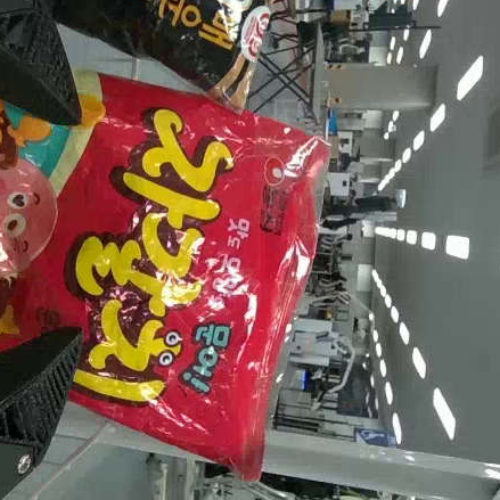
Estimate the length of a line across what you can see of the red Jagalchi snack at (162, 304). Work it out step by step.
Real span ≈ 15.0 cm
Opposite edges: (120, 422), (233, 113)
Span in pixels = √((233 - 120)² + (422 - 113)²) = 329 px
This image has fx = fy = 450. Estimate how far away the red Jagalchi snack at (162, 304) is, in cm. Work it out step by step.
Distance = focal length · real span / span in pixels = 450 · 15.0 / 329 = 20.5 cm
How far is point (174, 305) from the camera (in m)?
0.20
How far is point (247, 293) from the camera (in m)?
0.21
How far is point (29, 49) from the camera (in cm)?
12.8
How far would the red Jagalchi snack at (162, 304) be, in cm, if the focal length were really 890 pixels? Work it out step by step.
Distance = focal length · real span / span in pixels = 890 · 15.0 / 329 = 40.6 cm
